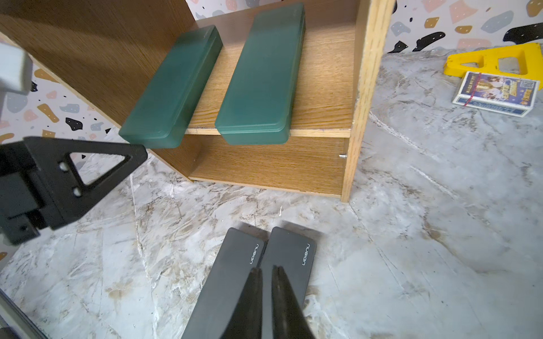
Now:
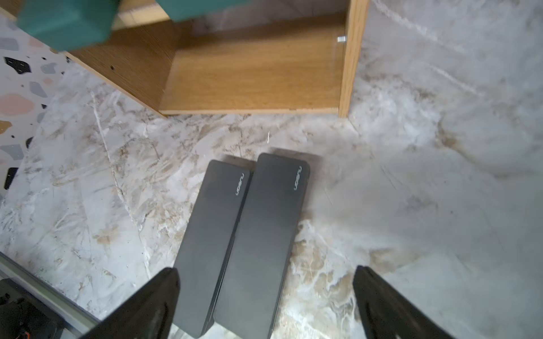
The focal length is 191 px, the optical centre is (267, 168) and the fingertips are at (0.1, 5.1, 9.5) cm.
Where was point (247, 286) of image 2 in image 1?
out of view
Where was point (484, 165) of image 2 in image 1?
[465, 260]
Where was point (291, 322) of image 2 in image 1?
out of view
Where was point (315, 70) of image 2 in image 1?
[322, 161]
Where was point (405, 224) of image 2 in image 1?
[402, 310]
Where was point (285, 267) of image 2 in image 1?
out of view
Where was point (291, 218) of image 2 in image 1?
[299, 292]
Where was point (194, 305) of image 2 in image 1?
out of view
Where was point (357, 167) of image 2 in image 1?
[357, 248]
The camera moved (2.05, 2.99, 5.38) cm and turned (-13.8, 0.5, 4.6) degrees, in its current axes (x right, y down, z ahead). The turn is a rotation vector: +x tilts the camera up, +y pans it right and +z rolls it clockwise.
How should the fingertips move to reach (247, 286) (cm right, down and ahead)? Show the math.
In image 1: out of view, so can't triangulate
Depth by eye ≈ 21.7 cm
Right of the camera ≈ -2.3 cm
Down from the camera ≈ 12.5 cm
From the fingertips = (right, down, depth) - fingertips = (-2.3, 12.5, 21.7) - (0.1, 5.1, 9.5) = (-2.4, 7.4, 12.2) cm
Is that point where the fingertips would close? no
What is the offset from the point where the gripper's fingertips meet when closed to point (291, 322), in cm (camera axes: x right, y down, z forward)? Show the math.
In image 1: out of view, so can't triangulate
Depth by eye ≈ 21.8 cm
Right of the camera ≈ 2.8 cm
Down from the camera ≈ 16.5 cm
From the fingertips = (right, down, depth) - fingertips = (2.8, 16.5, 21.8) - (0.1, 5.1, 9.5) = (2.7, 11.4, 12.3) cm
Is that point where the fingertips would close? no
